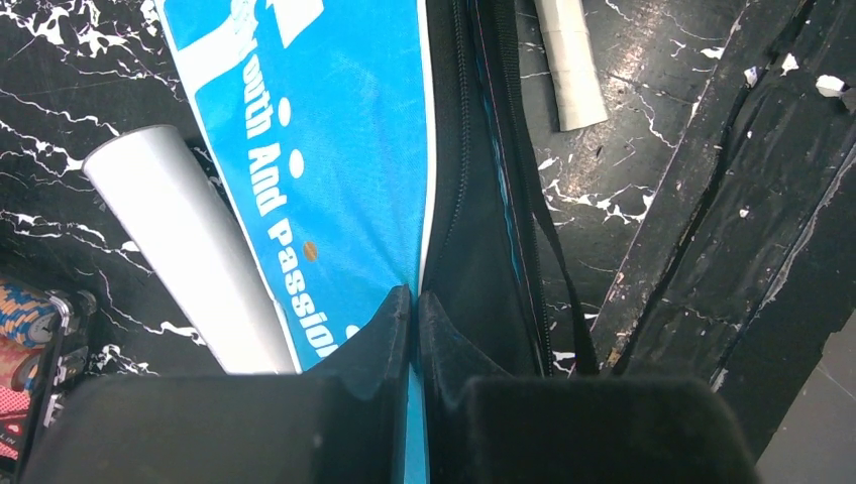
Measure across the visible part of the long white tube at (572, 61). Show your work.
True span ~ 2.5 cm
Opposite edges: (550, 65), (591, 58)
Span in pixels = sqrt((591 - 550)**2 + (65 - 58)**2) = 42 px
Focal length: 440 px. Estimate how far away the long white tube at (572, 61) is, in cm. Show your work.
Depth = focal length * true span / span in pixels = 440 * 2.5 / 42 = 26.2 cm
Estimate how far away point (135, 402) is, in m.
0.033
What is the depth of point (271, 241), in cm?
20.2
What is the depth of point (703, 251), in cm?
30.9
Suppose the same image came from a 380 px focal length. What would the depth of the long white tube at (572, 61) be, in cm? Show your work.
Depth = focal length * true span / span in pixels = 380 * 2.5 / 42 = 22.6 cm
